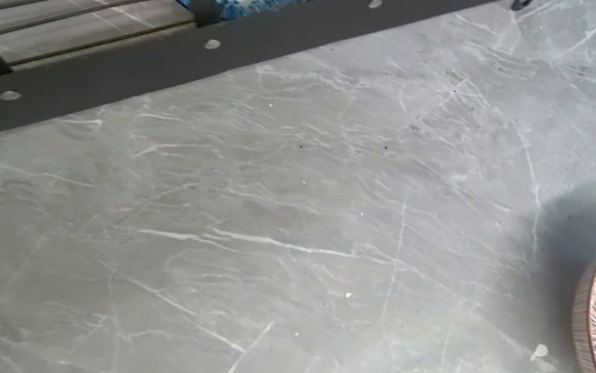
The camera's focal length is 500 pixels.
> What's the distance from my viewpoint to the spot at (93, 144)? Use cm. No need to be exact. Just the number.
32
> Estimate how far from the lens the spot at (484, 321) is. Use cm. No need to be exact. Just the number.
31
> Which is nearer to the camera, would you say: the spot at (140, 306) or the spot at (583, 106)?
spot at (140, 306)
> The spot at (154, 172) is how far from the camera? Use cm. No need to be exact. Just the number.
32
> Need depth of the spot at (170, 63) from the camera. Use cm. No need to be exact. Just the number.
28
